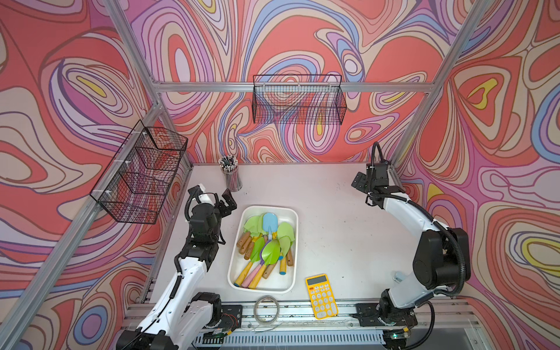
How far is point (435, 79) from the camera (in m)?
0.889
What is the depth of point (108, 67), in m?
0.697
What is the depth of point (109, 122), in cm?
69.8
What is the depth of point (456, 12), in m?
0.734
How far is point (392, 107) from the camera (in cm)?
101.0
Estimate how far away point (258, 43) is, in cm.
80.9
